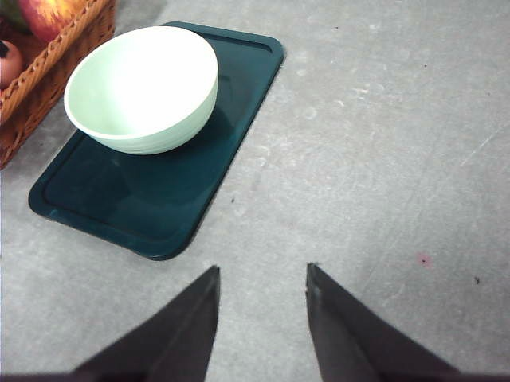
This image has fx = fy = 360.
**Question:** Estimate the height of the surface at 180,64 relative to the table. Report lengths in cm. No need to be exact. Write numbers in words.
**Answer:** four centimetres

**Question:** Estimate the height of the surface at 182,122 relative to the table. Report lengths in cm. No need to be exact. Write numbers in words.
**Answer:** six centimetres

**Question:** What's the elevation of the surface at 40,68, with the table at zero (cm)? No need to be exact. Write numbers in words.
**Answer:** six centimetres

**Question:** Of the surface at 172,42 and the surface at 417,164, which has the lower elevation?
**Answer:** the surface at 417,164

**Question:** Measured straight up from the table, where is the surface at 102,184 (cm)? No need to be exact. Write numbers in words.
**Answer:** zero centimetres

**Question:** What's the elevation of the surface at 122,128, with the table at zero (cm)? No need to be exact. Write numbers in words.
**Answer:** two centimetres

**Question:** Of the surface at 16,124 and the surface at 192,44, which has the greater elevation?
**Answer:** the surface at 192,44

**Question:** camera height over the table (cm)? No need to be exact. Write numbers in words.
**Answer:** twenty-seven centimetres

